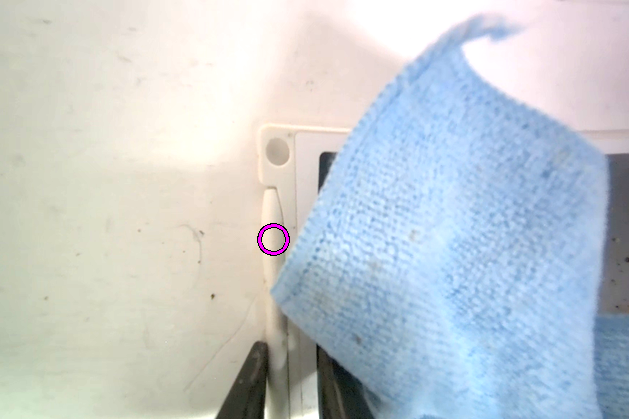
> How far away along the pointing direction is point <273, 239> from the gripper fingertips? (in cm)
0.6 centimeters
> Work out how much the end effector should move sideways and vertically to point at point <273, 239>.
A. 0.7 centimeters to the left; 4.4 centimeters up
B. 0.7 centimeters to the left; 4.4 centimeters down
A
